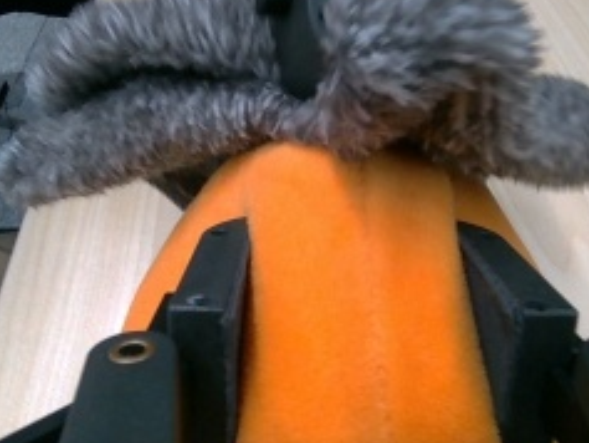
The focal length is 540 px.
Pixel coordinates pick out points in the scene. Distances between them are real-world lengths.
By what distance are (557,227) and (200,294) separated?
0.22 m

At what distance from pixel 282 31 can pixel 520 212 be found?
190mm

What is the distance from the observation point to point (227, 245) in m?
0.09

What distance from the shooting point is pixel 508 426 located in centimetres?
7.4

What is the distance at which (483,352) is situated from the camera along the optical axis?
7.9 centimetres

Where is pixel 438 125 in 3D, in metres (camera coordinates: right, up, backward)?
(0.027, 0.018, -0.102)

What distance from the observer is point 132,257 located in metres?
0.23

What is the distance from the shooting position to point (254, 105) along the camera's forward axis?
0.11m

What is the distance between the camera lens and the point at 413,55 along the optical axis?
8.5cm

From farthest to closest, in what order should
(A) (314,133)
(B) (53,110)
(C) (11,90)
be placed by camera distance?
(C) (11,90) > (B) (53,110) > (A) (314,133)

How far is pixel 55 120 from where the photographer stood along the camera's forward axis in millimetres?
123

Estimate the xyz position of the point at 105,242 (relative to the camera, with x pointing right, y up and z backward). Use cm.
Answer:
(-8.3, -0.9, -23.6)

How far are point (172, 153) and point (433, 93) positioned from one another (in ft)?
0.19

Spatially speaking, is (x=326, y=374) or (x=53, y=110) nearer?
(x=326, y=374)

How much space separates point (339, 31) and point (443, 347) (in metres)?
0.05

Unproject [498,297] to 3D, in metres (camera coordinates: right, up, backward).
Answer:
(0.029, -0.011, -0.076)

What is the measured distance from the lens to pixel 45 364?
0.655ft

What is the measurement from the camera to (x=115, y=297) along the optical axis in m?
0.22

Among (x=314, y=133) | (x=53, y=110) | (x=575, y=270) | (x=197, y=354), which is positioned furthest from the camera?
(x=575, y=270)

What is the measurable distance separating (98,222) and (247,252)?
0.580ft

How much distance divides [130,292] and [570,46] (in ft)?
1.01

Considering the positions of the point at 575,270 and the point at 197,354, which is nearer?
the point at 197,354

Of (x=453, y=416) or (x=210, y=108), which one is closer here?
(x=453, y=416)
